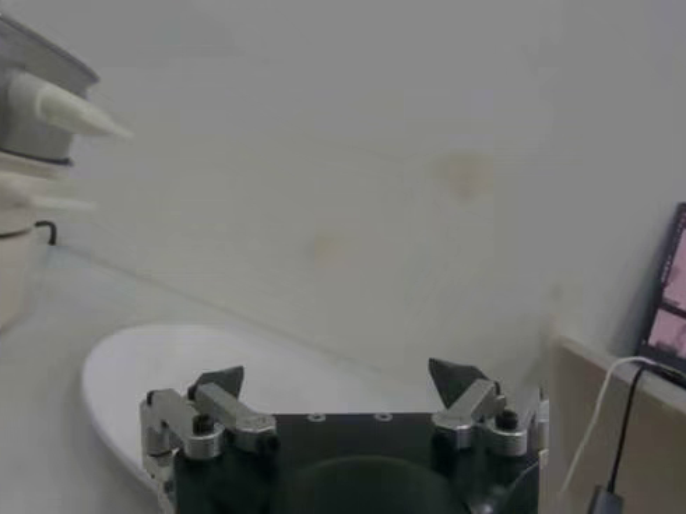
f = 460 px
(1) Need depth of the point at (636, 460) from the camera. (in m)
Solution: 0.533
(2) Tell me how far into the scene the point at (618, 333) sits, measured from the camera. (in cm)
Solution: 74.5
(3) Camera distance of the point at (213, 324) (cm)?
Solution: 59.0
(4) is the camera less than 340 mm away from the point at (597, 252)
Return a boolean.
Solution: False
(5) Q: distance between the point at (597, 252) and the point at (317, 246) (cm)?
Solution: 43.1
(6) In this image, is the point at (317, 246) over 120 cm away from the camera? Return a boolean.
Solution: False
